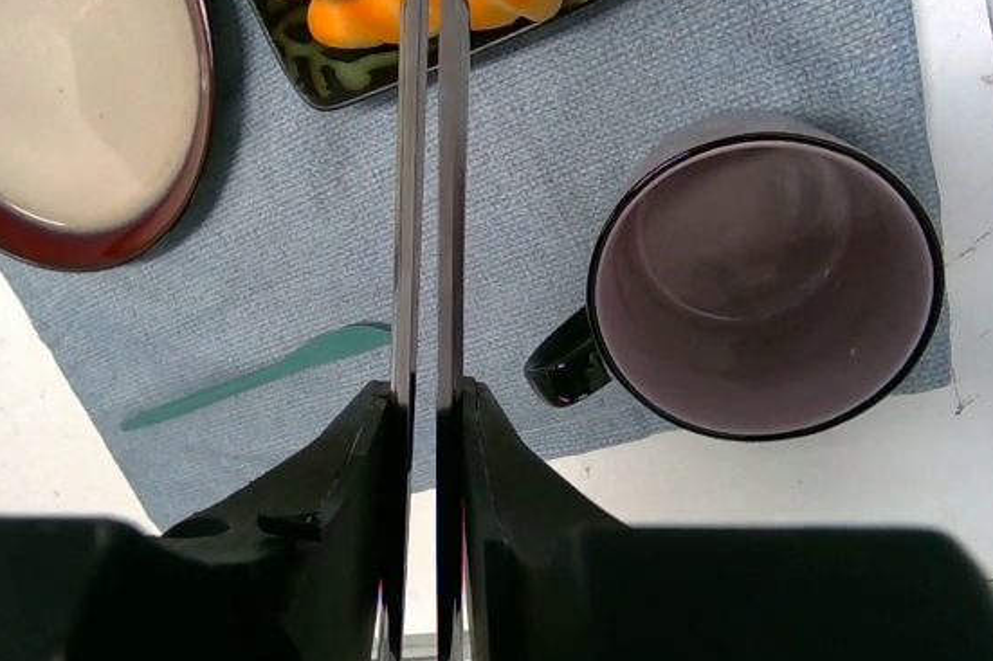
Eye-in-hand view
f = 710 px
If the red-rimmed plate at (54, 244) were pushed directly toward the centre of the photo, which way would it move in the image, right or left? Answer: right
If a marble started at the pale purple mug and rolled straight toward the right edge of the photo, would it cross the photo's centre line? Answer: no
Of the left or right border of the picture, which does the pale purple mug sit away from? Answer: left
